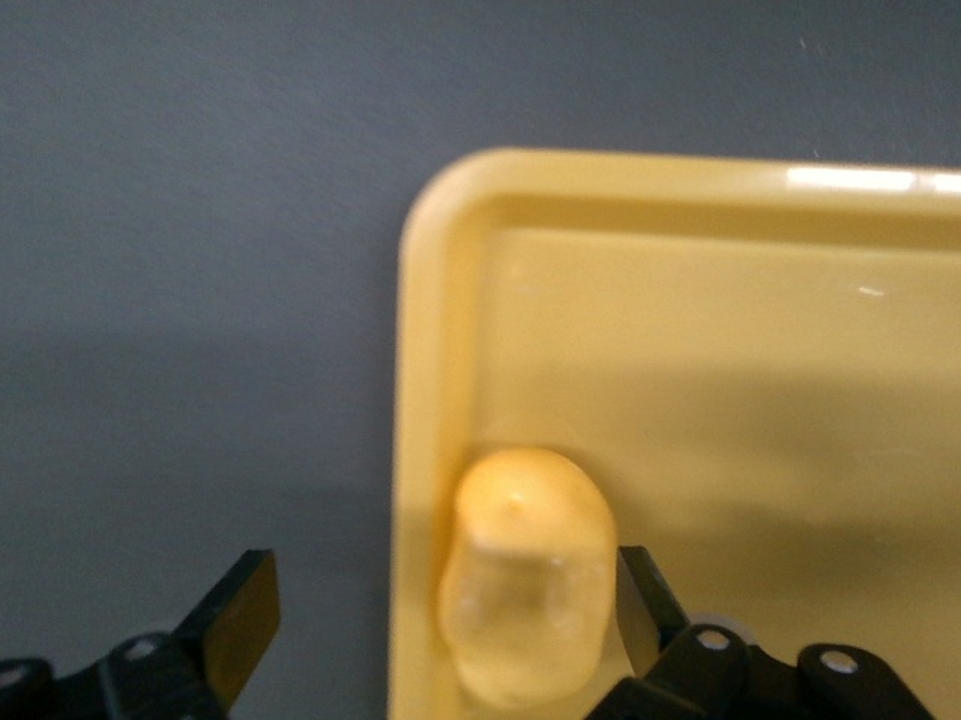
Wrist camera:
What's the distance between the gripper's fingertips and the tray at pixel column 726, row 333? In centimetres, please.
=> 14.0
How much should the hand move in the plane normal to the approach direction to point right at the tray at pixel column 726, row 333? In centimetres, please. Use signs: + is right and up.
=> 10.3, 6.9
